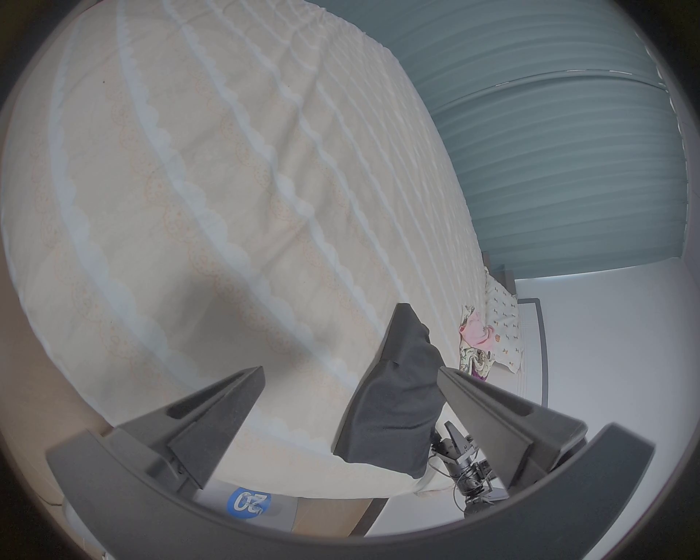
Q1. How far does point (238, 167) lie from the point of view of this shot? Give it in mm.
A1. approx. 118 millimeters

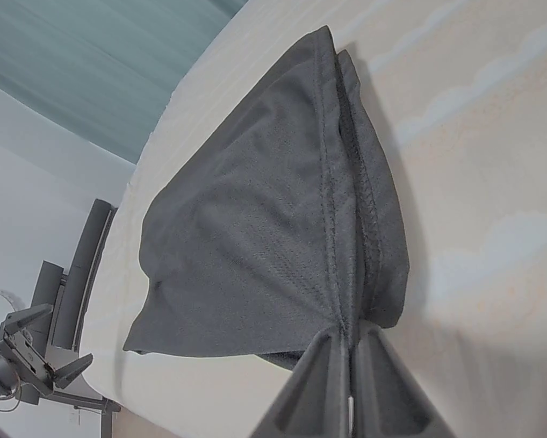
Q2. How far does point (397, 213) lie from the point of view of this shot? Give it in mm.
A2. approx. 106 millimeters

